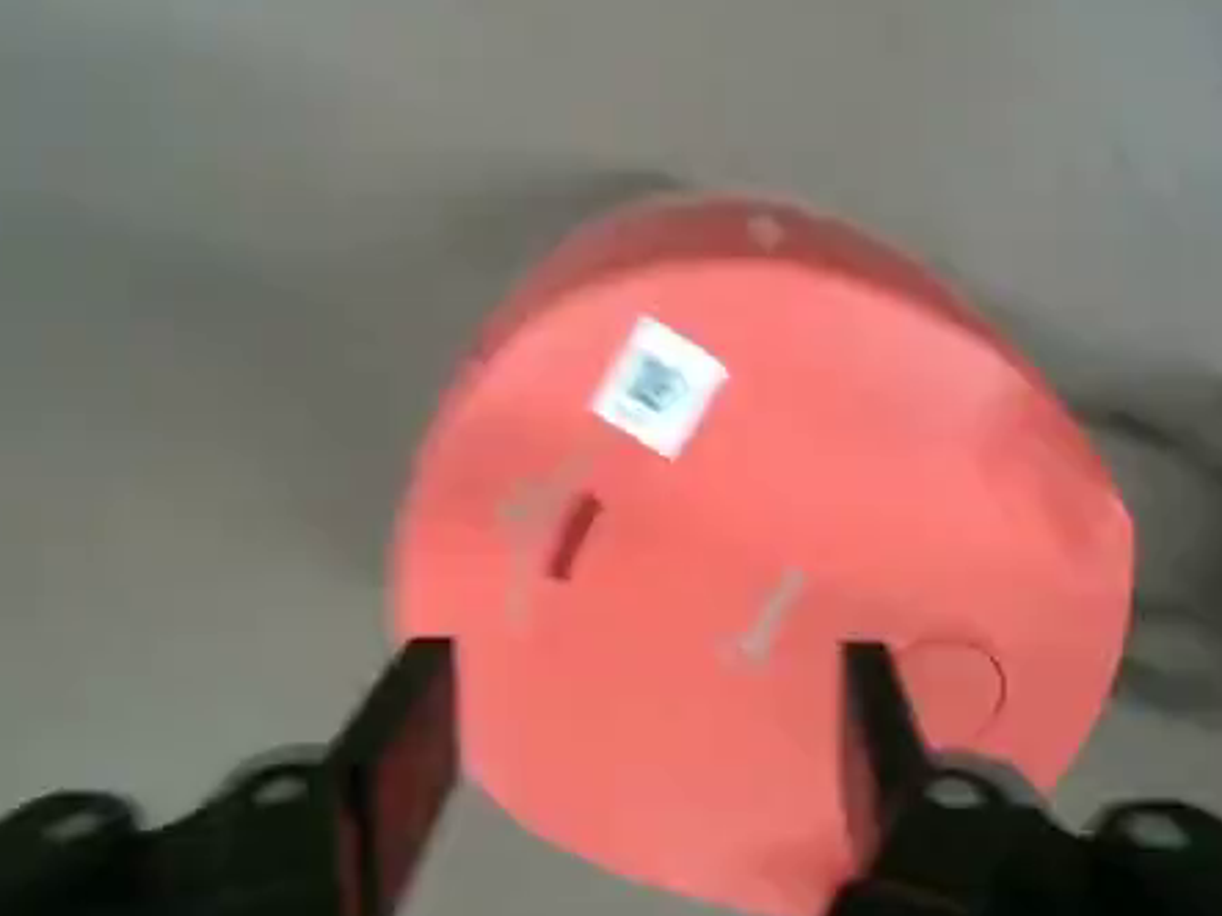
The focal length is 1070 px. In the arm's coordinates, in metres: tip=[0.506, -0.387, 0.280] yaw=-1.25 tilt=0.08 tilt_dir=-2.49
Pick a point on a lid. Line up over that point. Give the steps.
Lid: at (732, 520)
Going straight down, the gripper lands at: (669, 468)
Error right in the image ~ 0.015 m
Error up in the image ~ -0.013 m
Image right, in the arm's axes = (cos(yaw), sin(yaw)) = (cos(-1.25), sin(-1.25)) = (0.315, -0.949)
Image up, in the arm's axes = (-sin(yaw), cos(yaw)) = (0.949, 0.315)
Move = error right * image right + error up * image up = 0.015 * (0.315, -0.949) + (-0.013) * (0.949, 0.315) = (-0.008, -0.018) m
Target = tip + move = (0.506, -0.387) + (-0.008, -0.018) = (0.498, -0.405) m
Distance to move = sqrt((-0.008)**2 + (-0.018)**2) = 0.01970 m
Lined up before the move (within 0.02 m)? 0.01970 < 0.02, so yes
